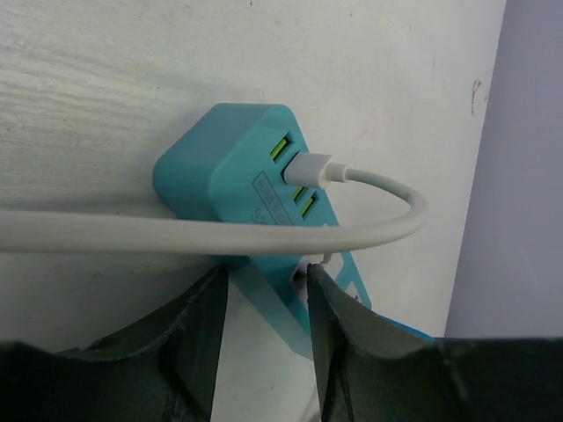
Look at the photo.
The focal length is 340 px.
(1) depth from camera for the spot at pixel (178, 360)
Tell me briefly.
Solution: Around 75 millimetres.
(2) How far into the scene is the spot at pixel (327, 309), counting from the camera? Tell me briefly.
Solution: About 95 millimetres.
(3) how much further is the spot at pixel (239, 371) than the spot at pixel (169, 127) from the cam
Tell me briefly.
Solution: 53 millimetres behind.
